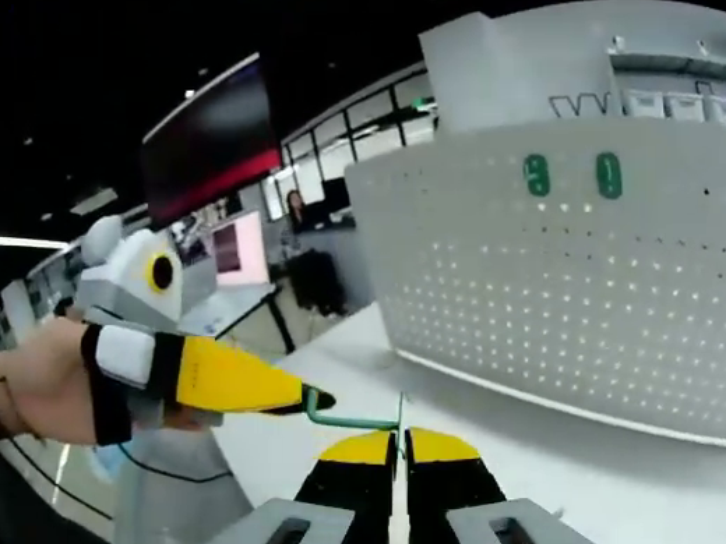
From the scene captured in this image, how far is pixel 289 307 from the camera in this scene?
331.3cm

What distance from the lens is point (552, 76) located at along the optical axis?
68.84 inches

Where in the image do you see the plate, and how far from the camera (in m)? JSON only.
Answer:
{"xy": [605, 295], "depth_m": 0.232}

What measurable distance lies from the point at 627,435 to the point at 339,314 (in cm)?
271.7

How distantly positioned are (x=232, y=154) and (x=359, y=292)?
6.992 feet

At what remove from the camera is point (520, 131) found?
0.245m

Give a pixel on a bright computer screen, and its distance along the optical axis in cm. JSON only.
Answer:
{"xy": [236, 250], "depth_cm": 90.9}

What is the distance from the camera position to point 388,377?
1.695 feet

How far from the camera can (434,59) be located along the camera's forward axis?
2.311m

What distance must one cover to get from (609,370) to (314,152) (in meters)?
5.603

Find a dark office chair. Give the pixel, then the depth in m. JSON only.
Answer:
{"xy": [312, 281], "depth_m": 2.954}

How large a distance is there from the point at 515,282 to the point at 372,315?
1.627ft

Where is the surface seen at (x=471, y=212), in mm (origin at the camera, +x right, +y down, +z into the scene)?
(128, -73, 333)

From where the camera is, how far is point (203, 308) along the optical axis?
0.899 meters

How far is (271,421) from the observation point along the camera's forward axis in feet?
1.557

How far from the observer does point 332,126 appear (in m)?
4.696

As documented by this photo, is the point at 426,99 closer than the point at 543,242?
No

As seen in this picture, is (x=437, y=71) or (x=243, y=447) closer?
(x=243, y=447)

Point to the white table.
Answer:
(617, 502)

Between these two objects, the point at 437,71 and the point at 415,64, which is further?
the point at 415,64

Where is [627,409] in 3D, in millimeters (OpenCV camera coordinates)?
(330, 171, 230)
